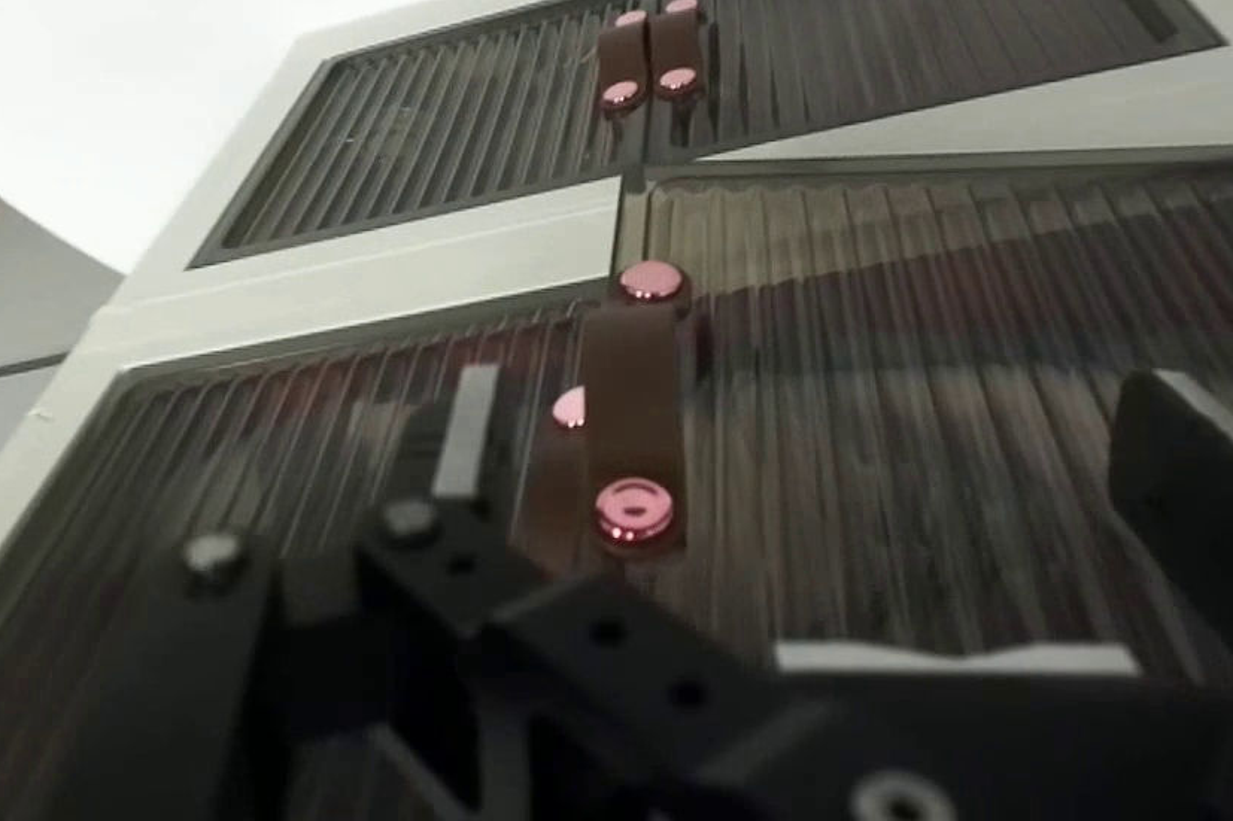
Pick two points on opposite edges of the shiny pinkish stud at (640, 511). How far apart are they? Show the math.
Real size ~ 1.9 cm
Edge pixels: (597, 511), (673, 511)
Apparent size = 673 - 597 = 76 px
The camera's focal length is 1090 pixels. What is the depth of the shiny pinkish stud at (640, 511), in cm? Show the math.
Distance from the camera = focal length * real size / apparent size = 1090 * 1.9 / 76 = 27.2 cm
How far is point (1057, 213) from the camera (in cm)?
32.6
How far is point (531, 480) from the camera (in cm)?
29.7
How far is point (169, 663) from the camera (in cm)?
9.5
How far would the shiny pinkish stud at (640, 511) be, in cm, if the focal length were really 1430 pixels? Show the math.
Distance from the camera = focal length * real size / apparent size = 1430 * 1.9 / 76 = 35.8 cm
